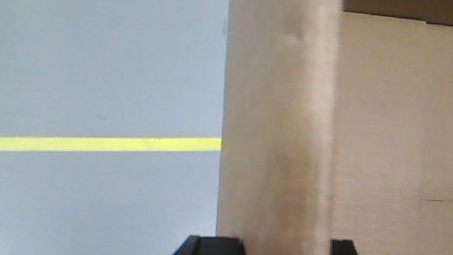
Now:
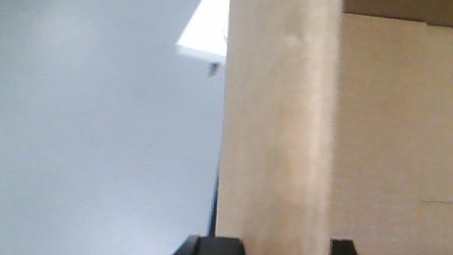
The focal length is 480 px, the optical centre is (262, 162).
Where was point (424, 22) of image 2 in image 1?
[423, 21]
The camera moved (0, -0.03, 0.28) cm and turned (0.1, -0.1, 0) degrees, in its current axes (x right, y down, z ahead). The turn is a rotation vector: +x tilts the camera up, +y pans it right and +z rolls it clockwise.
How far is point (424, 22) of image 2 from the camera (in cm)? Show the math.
Same point in image 1: (423, 21)
Lens distortion: small
Without the rotation = (423, 21) rotated by (-0.1, 0.1, 0) degrees = (424, 22)
Shift in x = 424 - 424 = 0 px, too small to triangulate
Depth ≈ 36.1 cm
